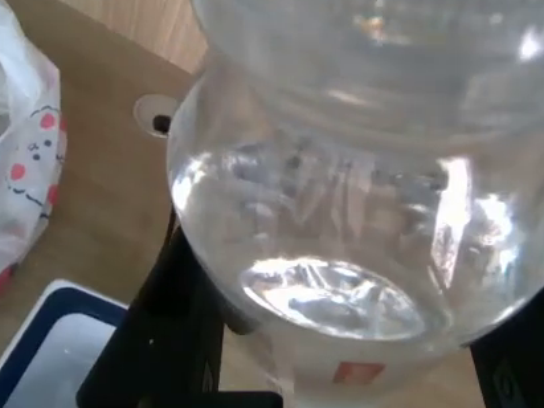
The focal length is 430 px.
Question: Need depth of the scanner seen at (46, 367) from the camera. Answer in mm. Answer in JSON.
Answer: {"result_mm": 237}

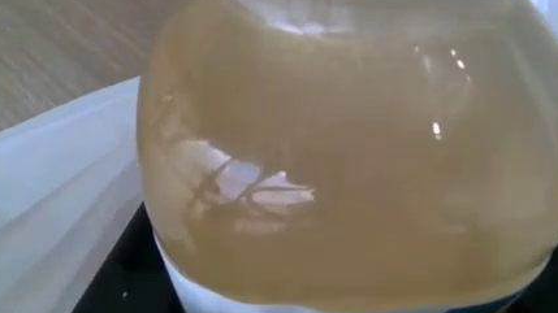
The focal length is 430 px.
Question: Need depth of pixel (12, 218) from the camera. Answer in mm. Answer in JSON.
Answer: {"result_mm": 189}

